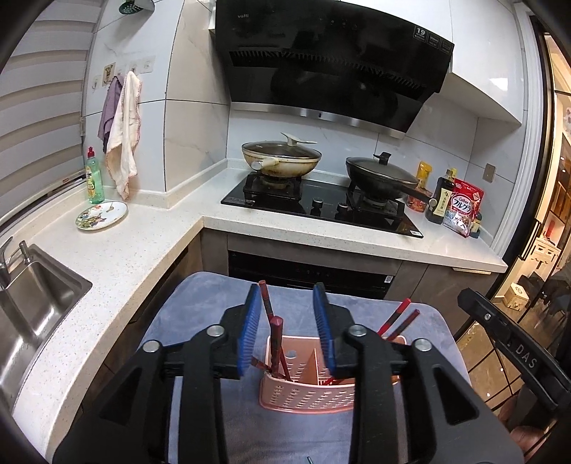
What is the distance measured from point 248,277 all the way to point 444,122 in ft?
4.26

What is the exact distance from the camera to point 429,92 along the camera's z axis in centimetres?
62.5

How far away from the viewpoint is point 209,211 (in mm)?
674

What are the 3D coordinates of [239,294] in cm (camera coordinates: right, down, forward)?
(-10.5, 14.1, 46.9)

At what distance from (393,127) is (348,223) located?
0.59 metres

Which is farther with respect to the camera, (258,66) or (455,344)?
(258,66)

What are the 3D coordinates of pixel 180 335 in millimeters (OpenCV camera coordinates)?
(-200, 196, 345)

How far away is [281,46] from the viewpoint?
58.2 centimetres

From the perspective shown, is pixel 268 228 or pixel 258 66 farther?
pixel 258 66

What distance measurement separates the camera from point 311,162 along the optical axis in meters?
0.78

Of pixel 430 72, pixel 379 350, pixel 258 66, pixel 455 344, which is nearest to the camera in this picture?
pixel 379 350

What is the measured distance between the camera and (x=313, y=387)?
189 mm

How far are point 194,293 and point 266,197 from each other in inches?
18.66

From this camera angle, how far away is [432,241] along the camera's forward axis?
2.313 feet

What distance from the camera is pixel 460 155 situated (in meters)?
0.96

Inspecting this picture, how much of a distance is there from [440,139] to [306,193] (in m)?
0.88

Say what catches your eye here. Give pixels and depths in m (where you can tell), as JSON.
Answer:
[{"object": "red chopsticks", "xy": [275, 343]}, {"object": "sink", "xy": [32, 303]}, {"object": "pink basket", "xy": [307, 396], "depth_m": 0.213}]

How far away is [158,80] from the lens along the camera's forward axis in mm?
454
